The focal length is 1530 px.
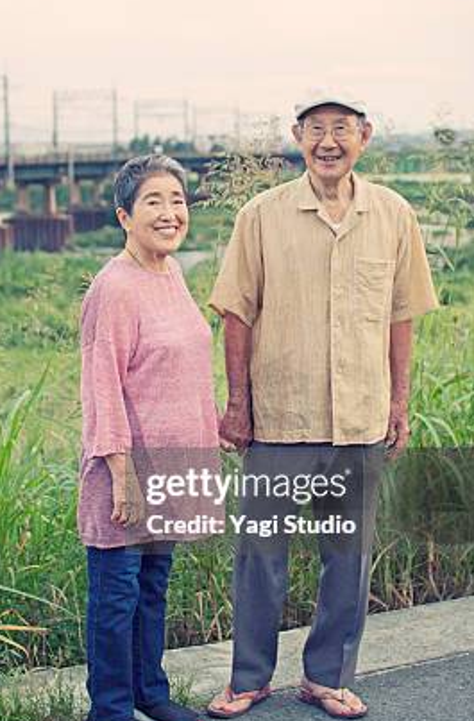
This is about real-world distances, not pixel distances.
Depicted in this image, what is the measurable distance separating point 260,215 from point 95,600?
1075mm

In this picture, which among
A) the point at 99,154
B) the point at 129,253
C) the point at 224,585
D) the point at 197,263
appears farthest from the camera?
the point at 99,154

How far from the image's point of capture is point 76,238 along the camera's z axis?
5815cm

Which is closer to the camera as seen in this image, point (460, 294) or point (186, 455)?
point (186, 455)

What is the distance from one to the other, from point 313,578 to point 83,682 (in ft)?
3.44

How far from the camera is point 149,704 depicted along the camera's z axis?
3.93 meters

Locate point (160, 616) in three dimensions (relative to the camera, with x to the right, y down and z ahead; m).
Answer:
(-0.20, 0.65, 3.93)

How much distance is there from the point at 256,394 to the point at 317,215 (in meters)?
0.50

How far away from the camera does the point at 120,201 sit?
3750 mm

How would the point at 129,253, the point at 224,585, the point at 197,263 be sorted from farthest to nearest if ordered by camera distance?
the point at 197,263 → the point at 224,585 → the point at 129,253

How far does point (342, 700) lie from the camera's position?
407 cm

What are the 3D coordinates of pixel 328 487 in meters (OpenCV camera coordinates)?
(0.24, 0.34, 4.11)

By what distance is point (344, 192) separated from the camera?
4021mm

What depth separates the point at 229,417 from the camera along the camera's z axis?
4088 millimetres

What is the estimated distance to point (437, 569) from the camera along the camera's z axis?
5192 millimetres

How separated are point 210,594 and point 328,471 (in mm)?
828

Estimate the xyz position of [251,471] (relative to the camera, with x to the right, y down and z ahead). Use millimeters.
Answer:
(38, 296, 4101)

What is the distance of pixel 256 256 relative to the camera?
4011 mm

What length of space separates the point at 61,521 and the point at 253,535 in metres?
0.88

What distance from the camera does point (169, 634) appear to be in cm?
468

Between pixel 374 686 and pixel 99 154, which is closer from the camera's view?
pixel 374 686

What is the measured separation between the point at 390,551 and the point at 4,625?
4.65 ft
